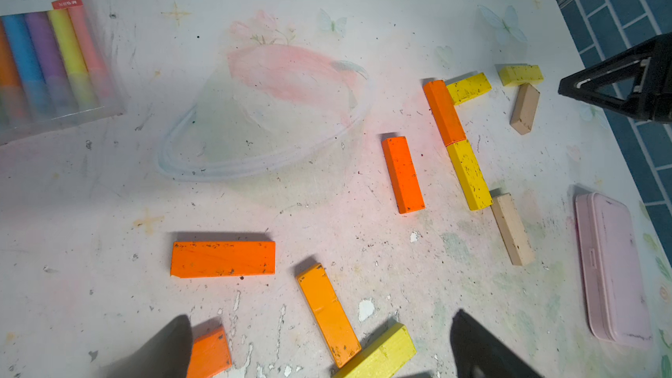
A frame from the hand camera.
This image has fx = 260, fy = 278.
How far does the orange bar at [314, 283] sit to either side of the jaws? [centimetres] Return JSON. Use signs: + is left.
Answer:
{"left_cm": 0.6}
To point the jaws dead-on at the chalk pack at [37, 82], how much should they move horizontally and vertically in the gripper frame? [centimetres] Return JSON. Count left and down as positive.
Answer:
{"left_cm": 24.7, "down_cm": -4.6}
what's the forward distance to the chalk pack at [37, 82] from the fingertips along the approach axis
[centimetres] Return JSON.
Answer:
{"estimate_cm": 17.4}
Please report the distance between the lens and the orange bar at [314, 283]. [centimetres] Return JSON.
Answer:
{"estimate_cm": 25.9}
